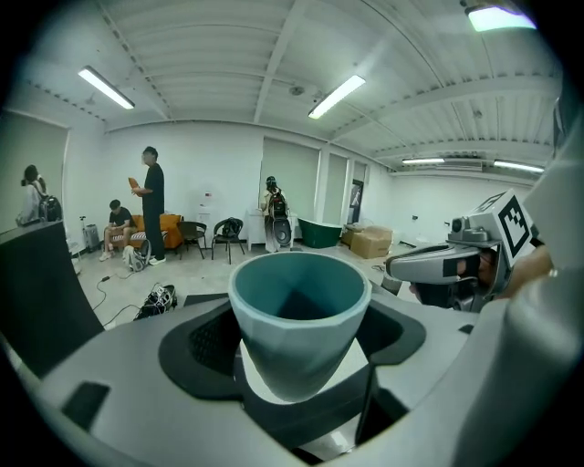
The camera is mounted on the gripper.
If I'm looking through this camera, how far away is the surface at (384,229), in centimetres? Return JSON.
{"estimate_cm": 281}
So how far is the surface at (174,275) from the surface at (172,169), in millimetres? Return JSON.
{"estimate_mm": 2081}
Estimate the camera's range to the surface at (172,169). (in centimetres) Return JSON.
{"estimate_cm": 209}
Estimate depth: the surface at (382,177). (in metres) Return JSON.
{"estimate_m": 4.14}
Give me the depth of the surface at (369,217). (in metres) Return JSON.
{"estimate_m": 4.31}
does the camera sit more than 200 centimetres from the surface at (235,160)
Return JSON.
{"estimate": true}
